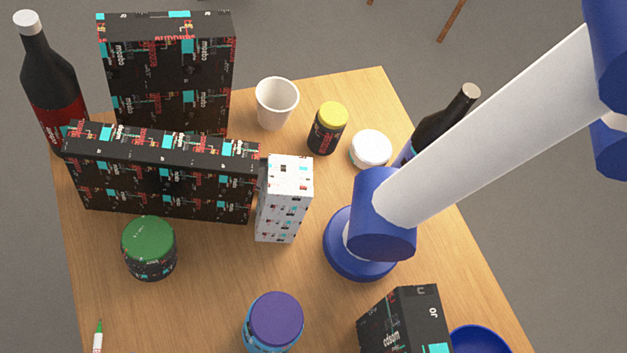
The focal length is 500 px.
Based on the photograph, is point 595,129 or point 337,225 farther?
point 337,225

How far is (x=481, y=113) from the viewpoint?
56.8 cm

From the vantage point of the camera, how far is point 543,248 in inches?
75.41

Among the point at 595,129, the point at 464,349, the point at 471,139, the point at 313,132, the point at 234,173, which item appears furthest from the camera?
the point at 313,132

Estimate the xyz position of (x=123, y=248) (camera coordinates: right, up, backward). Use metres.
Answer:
(-0.280, -0.107, -0.732)

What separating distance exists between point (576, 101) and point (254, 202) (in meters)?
0.588

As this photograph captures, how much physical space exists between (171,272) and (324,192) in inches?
12.50

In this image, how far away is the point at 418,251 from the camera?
0.941m

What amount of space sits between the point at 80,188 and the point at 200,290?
0.824 ft

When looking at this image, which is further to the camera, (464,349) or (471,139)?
(464,349)

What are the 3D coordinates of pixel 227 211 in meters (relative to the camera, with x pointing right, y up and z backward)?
(-0.147, -0.059, -0.844)

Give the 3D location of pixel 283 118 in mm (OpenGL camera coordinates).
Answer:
(-59, 112, -962)

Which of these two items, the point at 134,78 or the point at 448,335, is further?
the point at 134,78

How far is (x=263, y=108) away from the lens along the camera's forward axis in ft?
3.075

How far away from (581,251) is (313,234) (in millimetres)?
1482

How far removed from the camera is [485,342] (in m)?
0.859

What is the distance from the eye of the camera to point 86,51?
1.923 m

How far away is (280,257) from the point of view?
2.885 feet

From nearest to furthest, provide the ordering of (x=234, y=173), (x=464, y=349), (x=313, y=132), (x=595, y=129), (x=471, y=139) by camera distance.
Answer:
(x=471, y=139)
(x=595, y=129)
(x=234, y=173)
(x=464, y=349)
(x=313, y=132)

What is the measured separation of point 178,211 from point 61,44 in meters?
1.419

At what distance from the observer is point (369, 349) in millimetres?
785

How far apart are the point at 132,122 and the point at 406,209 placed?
49.2cm

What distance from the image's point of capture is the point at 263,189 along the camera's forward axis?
795mm
